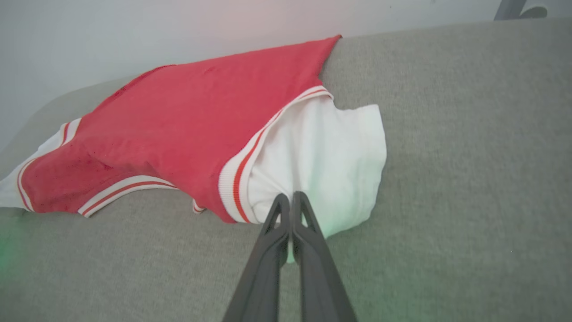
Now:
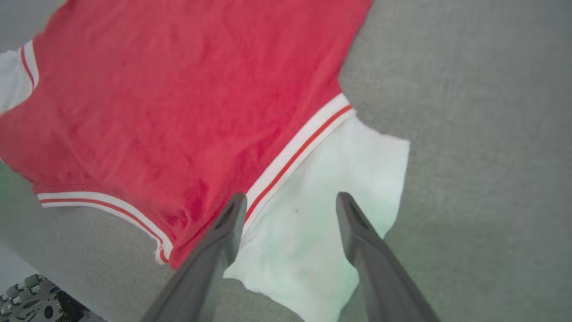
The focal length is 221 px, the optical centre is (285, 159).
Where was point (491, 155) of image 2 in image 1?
[477, 259]
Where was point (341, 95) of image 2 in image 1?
moved
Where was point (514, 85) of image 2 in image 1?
[474, 167]
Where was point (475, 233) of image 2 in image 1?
out of view
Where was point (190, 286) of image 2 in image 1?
on the gripper
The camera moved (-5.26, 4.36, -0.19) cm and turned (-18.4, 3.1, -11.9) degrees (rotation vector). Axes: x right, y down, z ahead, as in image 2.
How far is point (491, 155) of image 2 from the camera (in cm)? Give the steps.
In image 1: (477, 259)
Lens distortion: too large to triangulate
Depth by eye ≈ 16.6 cm
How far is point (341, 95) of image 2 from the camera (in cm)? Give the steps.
In image 1: it moved, so can't triangulate
Depth by eye ≈ 18.3 cm
